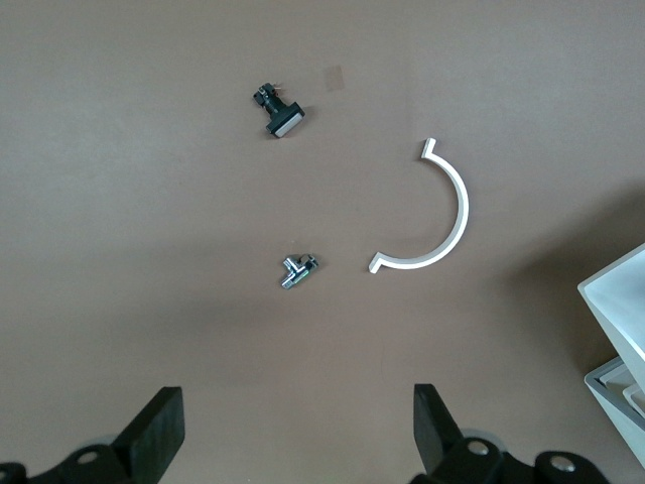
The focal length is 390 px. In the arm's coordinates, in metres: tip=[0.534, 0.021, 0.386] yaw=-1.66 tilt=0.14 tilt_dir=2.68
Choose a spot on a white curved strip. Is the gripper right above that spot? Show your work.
White curved strip: pixel (441, 251)
Spot straight below the gripper: (332, 229)
Error right in the image: about 0.149 m
Error up in the image: about -0.029 m
Image right, in the arm's axes = (cos(yaw), sin(yaw)) = (cos(-1.66), sin(-1.66)) = (-0.089, -0.996)
Image up, in the arm's axes = (-sin(yaw), cos(yaw)) = (0.996, -0.089)
Move = error right * image right + error up * image up = 0.149 * (-0.089, -0.996) + (-0.029) * (0.996, -0.089) = (-0.042, -0.146) m
New position = tip + move = (0.534, 0.021) + (-0.042, -0.146) = (0.492, -0.125) m
Distance to move = sqrt((-0.042)^2 + (-0.146)^2) = 0.152 m
Lined up (within 0.02 m)? 0.152 >= 0.02, so no
